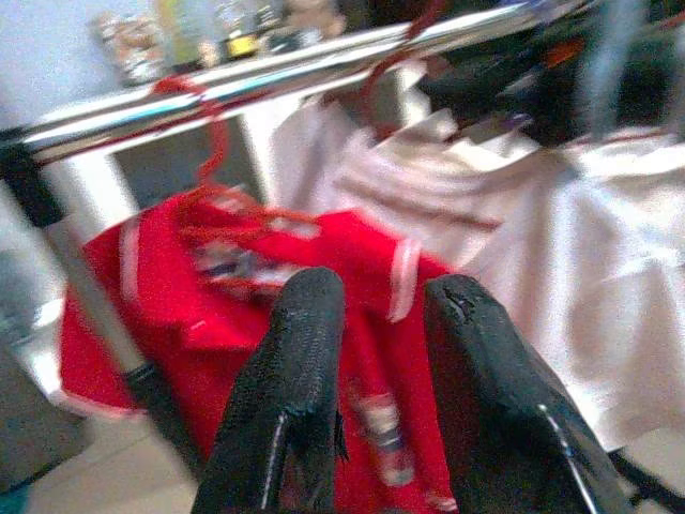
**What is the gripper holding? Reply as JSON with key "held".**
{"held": null}

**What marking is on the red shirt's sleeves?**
White stripes near the edges

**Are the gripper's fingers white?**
No, they're black

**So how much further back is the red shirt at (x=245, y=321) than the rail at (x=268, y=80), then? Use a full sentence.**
The depth gap between the rail at (x=268, y=80) and the farther red shirt at (x=245, y=321) is 4.5 cm.

